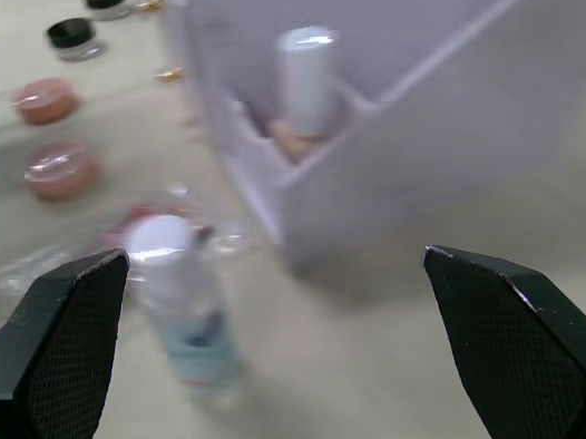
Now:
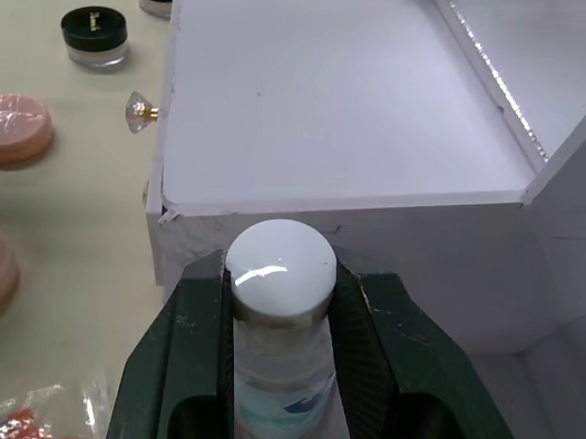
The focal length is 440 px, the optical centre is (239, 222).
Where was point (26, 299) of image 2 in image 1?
[105, 172]
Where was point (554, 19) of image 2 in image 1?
out of view
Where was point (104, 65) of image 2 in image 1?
[87, 54]
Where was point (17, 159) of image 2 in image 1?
[56, 115]
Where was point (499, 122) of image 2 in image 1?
out of view
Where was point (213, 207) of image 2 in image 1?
out of view
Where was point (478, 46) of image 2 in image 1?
out of view
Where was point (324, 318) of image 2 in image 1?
on the gripper
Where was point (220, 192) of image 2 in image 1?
out of view
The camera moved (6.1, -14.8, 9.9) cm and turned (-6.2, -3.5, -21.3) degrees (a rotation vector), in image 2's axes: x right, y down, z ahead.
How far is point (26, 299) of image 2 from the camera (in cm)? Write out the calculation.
Same point in image 1: (105, 172)
Lens distortion: small
With the camera's turn undone = (105, 172) rotated by (6.2, 3.5, 21.3) degrees = (167, 84)
Disparity in y = 84 - 299 = -215 px
Pixels from centre = 84 - 222 = -138 px
Depth = (focal length * move down - pixels from centre * move ahead) / disparity = (440 * (-14.8) - (-138) * 9.9) / (-215) = (-6512 - (-1366.2)) / (-215) = -5145.8 / (-215) = 23.9 cm
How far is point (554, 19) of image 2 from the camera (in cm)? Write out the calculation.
Same point in image 1: out of view, so can't triangulate
Depth by eye: about 21.2 cm
